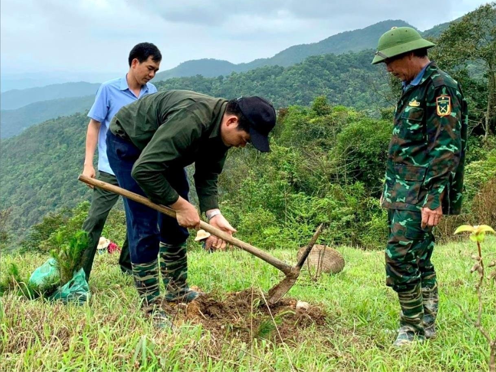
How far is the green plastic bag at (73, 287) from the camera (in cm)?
325.2
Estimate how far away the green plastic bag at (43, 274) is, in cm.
334.0
